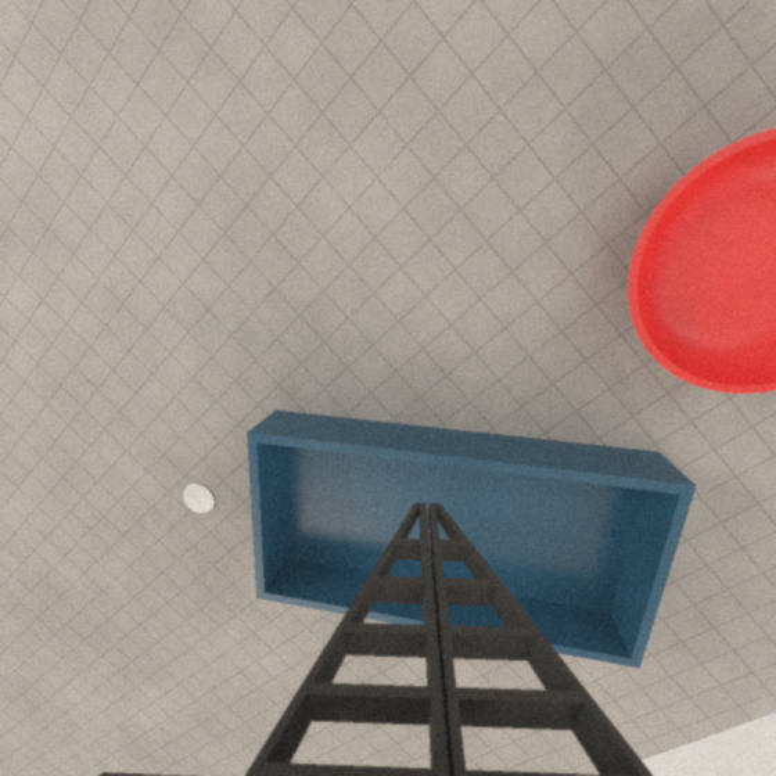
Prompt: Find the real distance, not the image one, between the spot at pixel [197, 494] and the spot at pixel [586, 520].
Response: approximately 8 in

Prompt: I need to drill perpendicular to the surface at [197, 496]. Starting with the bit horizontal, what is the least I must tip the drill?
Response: approximately 90 degrees

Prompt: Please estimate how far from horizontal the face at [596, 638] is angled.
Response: approximately 90 degrees

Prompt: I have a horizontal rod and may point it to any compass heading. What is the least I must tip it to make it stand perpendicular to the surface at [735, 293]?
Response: approximately 90 degrees

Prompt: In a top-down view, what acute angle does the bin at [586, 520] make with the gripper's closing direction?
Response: approximately 2 degrees

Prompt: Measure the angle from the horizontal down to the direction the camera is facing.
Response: approximately 71 degrees

